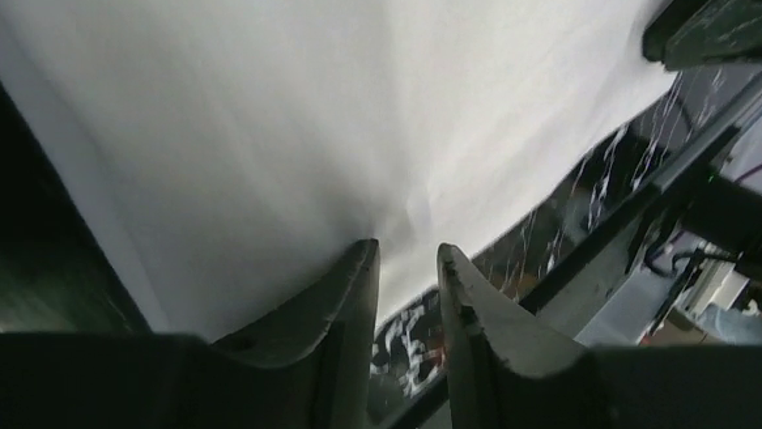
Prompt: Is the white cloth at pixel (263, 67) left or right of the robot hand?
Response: Left

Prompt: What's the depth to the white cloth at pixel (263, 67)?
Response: 0.10 meters

